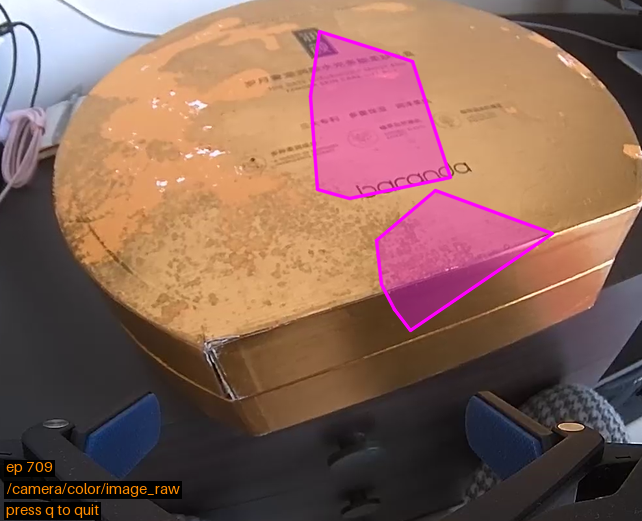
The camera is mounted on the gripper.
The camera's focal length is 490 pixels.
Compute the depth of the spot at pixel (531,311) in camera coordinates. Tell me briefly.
About 10 inches.
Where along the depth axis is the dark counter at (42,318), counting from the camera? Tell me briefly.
13 inches or so.
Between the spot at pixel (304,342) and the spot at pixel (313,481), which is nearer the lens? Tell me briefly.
The spot at pixel (304,342) sits closer.
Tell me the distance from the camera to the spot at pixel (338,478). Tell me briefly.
I'd estimate 16 inches.
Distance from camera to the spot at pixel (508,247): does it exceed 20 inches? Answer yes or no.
no
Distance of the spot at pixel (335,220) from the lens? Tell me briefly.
I'd say 9 inches.
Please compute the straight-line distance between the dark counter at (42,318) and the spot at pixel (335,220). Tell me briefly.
Roughly 10 inches.
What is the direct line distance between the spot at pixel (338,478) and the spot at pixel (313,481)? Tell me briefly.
Around 1 inch, point to point.
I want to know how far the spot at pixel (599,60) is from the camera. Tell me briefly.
Close to 21 inches.
